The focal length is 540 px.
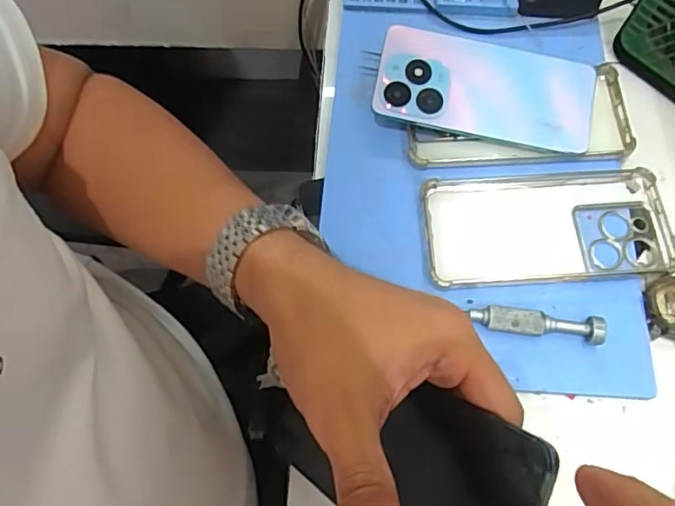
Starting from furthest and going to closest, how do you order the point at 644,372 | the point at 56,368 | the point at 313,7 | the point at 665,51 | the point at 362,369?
the point at 313,7, the point at 665,51, the point at 644,372, the point at 56,368, the point at 362,369

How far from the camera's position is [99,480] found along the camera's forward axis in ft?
0.919

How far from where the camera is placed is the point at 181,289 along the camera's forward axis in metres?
0.506

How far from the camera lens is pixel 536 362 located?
1.111 ft

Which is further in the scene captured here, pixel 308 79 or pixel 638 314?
pixel 308 79

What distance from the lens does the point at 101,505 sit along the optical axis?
0.918 ft

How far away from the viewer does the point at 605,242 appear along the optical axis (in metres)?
0.361

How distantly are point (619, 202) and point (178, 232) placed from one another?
0.983 feet

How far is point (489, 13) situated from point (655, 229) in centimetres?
22.2

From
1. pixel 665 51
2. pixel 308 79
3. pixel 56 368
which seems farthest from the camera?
pixel 308 79

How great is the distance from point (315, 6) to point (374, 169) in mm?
230

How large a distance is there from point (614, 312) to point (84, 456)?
31.9cm

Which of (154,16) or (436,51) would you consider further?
(154,16)

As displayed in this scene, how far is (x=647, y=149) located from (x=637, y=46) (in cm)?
8.6

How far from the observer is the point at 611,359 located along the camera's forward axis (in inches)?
13.36

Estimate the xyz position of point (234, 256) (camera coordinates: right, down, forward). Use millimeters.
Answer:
(-51, 1, 275)

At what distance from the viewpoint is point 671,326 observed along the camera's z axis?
33.6cm

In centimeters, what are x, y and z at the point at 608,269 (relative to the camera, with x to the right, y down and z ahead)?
(18.5, 1.0, 35.4)

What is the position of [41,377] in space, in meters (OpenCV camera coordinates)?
(-0.128, 0.053, 0.249)

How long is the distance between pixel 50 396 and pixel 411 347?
16.2 centimetres

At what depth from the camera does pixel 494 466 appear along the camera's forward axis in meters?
0.284

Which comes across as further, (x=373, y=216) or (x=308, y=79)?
(x=308, y=79)

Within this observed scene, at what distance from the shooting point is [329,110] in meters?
0.420
